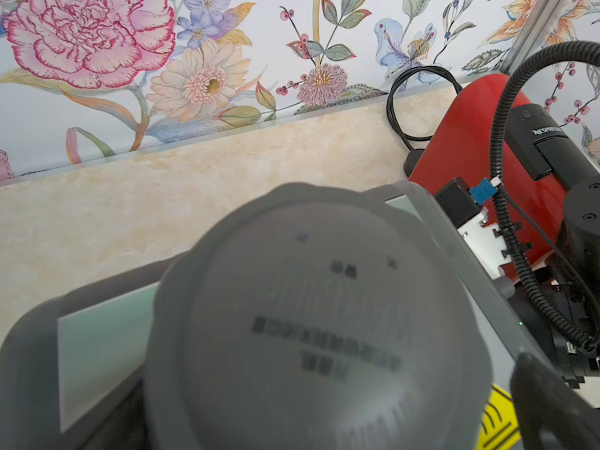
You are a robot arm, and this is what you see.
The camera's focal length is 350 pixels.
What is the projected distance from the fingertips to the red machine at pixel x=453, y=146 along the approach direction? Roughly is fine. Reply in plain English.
In the gripper's forward direction, the gap from the tips to the red machine at pixel x=453, y=146 measures 29 cm.

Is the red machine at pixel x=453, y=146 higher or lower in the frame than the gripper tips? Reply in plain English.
The red machine at pixel x=453, y=146 is higher in the frame.

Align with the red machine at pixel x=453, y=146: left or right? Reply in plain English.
From the hand's current position, the red machine at pixel x=453, y=146 is to the right.

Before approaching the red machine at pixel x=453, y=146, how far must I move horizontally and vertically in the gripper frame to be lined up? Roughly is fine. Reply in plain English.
To center the red machine at pixel x=453, y=146 on the tool axis, the gripper moves 12 cm right and 5 cm down.

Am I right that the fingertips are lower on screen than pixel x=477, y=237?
Yes.

